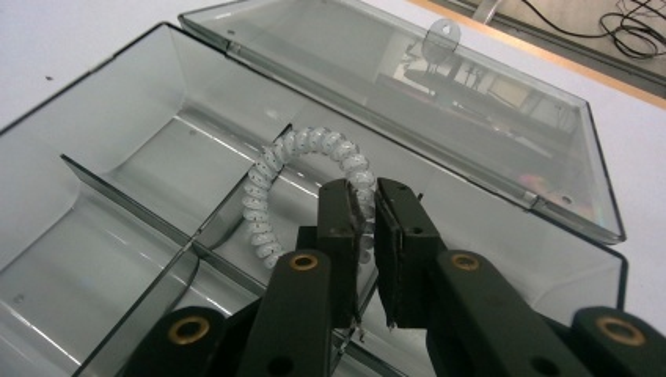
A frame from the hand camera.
The camera depth at the divider wall at x=124, y=201 is 12 cm.
The camera depth at the spot at x=151, y=151 is 15 cm.
The camera depth at the spot at x=142, y=66 is 13 cm.
The camera depth at the spot at x=102, y=302 is 12 cm.
The camera depth at the spot at x=596, y=228 is 11 cm.
